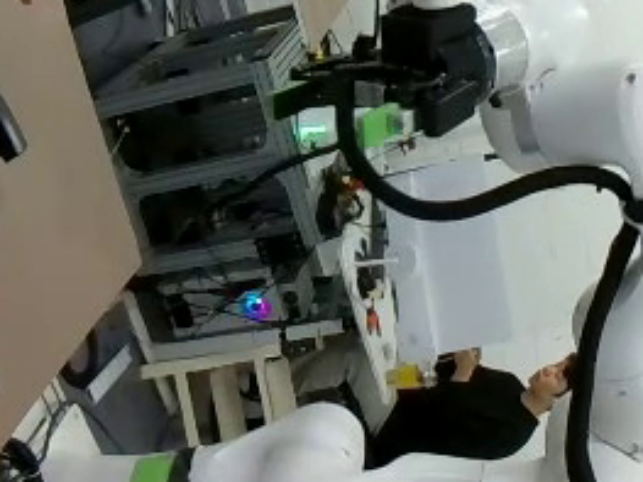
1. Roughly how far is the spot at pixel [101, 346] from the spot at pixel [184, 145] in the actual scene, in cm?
Roughly 68.7 cm.
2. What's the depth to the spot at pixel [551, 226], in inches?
Roughly 166.5 in.
